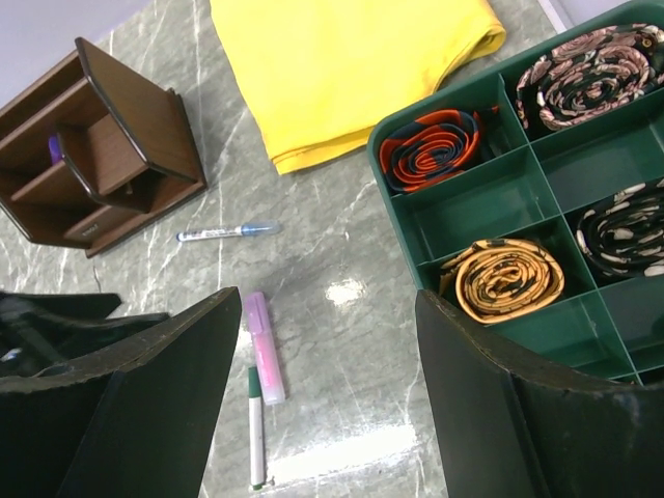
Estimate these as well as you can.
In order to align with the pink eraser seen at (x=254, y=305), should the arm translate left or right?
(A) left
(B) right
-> A
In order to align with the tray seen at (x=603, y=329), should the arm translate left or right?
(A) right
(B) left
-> A
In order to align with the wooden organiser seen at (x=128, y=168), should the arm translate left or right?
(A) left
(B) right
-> A
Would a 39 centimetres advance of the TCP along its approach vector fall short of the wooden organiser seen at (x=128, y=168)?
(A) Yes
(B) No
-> B
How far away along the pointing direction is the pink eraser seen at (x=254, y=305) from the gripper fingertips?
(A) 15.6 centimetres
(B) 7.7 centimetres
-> A
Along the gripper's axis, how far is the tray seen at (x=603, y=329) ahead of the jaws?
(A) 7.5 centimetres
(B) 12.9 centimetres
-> A
